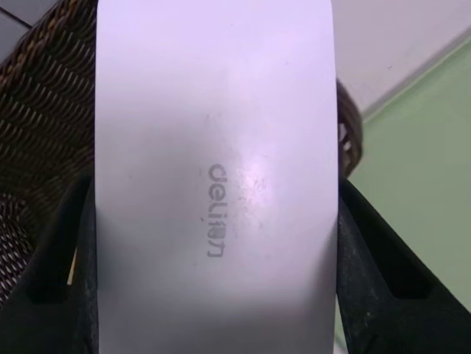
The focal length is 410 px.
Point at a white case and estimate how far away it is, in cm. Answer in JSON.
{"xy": [218, 161], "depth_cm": 11.2}
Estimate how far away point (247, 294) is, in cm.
11.4
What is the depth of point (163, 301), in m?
0.12
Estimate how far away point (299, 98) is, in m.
0.11
